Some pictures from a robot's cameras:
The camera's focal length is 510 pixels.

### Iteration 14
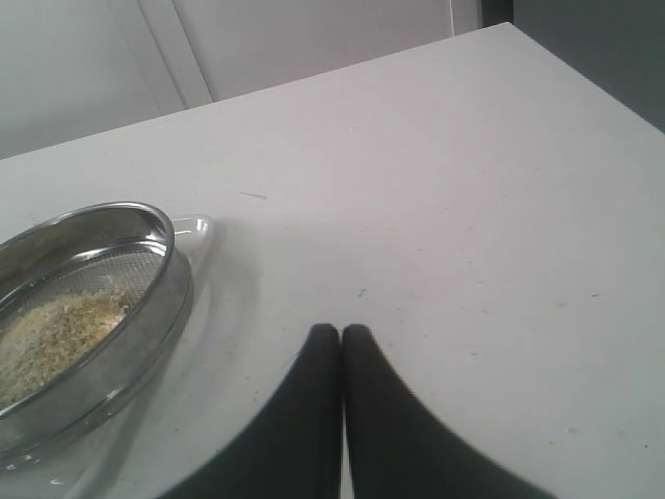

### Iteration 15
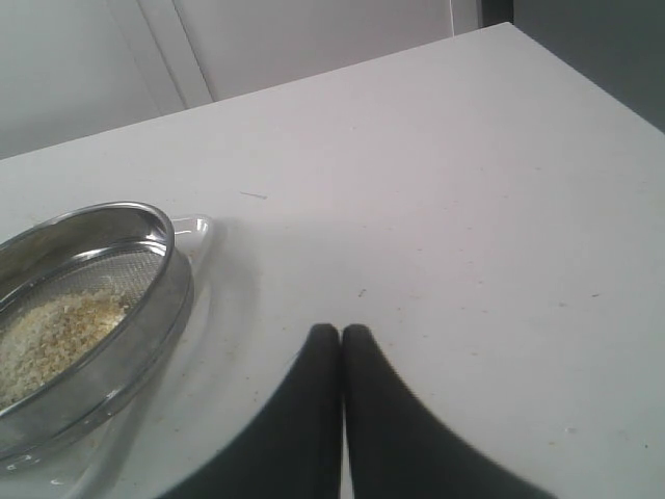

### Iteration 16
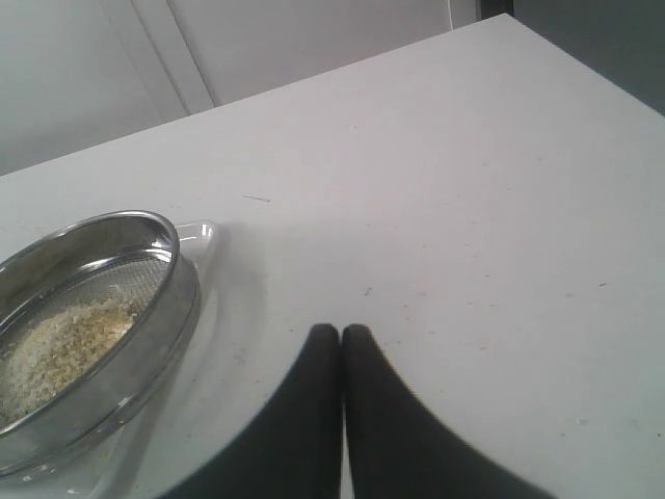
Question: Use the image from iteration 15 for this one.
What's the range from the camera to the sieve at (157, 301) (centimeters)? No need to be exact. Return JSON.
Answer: {"answer_cm": 32}

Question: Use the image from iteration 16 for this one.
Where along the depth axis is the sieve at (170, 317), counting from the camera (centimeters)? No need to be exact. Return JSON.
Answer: {"answer_cm": 34}

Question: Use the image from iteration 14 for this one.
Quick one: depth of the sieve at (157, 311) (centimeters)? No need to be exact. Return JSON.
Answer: {"answer_cm": 32}

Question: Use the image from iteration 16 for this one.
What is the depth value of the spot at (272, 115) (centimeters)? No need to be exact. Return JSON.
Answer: {"answer_cm": 65}

